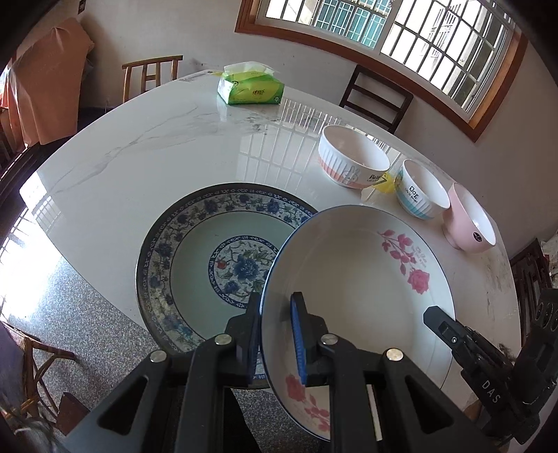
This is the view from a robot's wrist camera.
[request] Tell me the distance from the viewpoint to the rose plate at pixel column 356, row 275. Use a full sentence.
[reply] The range from the camera to the rose plate at pixel column 356, row 275 is 6.1 in.
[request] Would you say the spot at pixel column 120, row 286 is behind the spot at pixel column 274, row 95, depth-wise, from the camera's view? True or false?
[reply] false
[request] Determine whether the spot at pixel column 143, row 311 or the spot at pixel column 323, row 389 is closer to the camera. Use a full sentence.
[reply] Comparing the spot at pixel column 143, row 311 with the spot at pixel column 323, row 389, the nearer to the camera is the spot at pixel column 323, row 389.
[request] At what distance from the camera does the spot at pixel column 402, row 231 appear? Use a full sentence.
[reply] The camera depth at the spot at pixel column 402, row 231 is 6.2 in.
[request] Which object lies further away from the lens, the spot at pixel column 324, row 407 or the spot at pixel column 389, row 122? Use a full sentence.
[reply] Of the spot at pixel column 324, row 407 and the spot at pixel column 389, row 122, the one sitting further away is the spot at pixel column 389, row 122.
